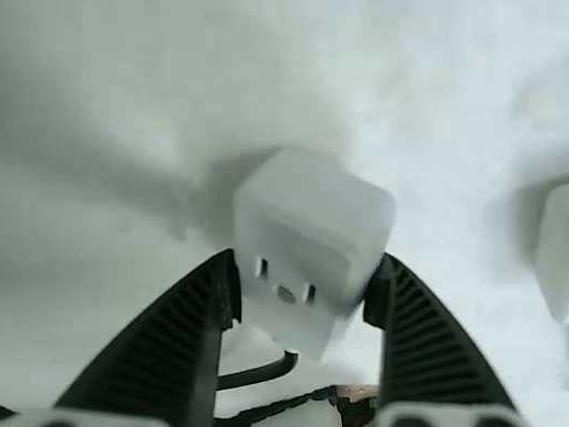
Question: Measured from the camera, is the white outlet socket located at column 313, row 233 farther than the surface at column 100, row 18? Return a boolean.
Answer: true

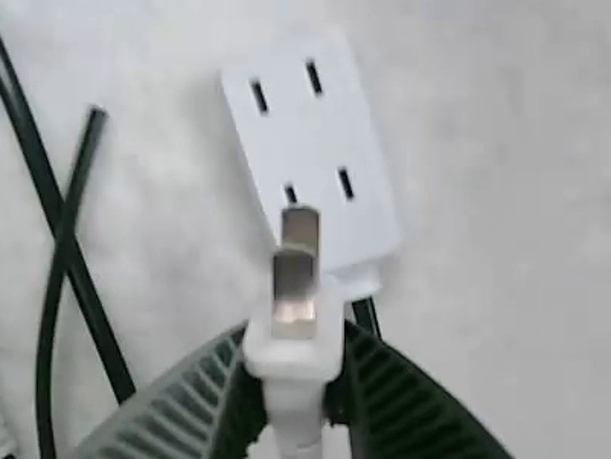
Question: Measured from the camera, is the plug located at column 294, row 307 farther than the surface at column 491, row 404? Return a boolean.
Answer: false

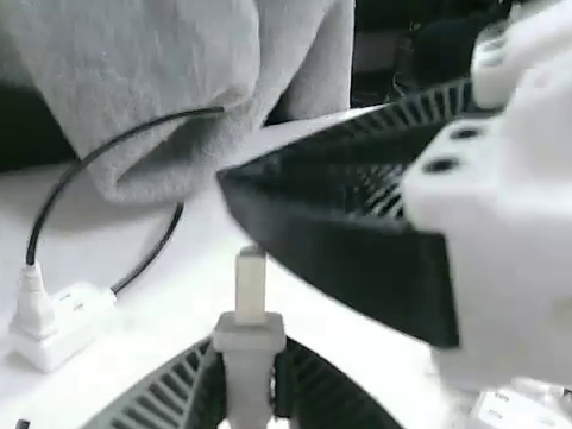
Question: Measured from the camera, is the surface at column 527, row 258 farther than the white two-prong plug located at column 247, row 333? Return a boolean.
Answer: false

